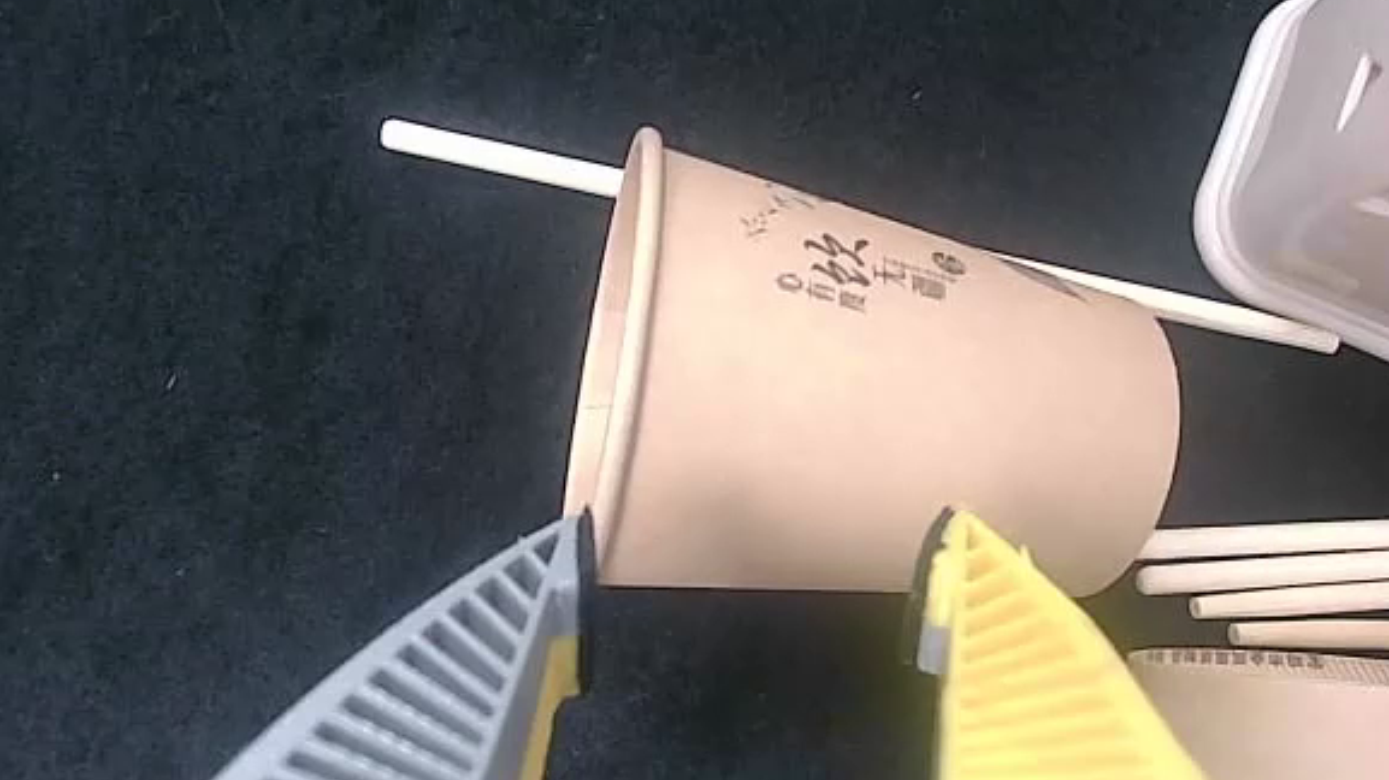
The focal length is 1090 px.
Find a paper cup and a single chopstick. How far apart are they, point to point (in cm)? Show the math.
Paper cup: pixel (875, 417), depth ≈ 15.3 cm
Single chopstick: pixel (477, 152), depth ≈ 22.5 cm
Gap across the image ≈ 8.8 cm
Depth gap = 22.5 - 15.3 = 7.2 cm
Straight-line distance = √(gap across the image² + depth gap²) = √(8.8² + 7.2²) = 11.4 cm
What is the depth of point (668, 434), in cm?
14.4
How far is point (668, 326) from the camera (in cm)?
14.3
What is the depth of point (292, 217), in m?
0.224
